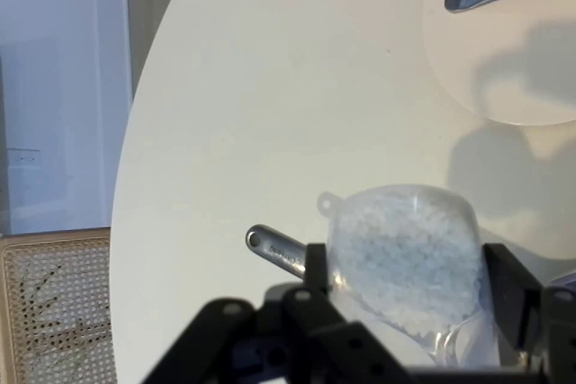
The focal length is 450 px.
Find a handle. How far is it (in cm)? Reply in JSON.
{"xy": [281, 250], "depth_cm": 34.2}
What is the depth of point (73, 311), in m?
1.013
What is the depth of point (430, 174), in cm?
40.5
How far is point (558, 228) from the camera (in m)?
0.340
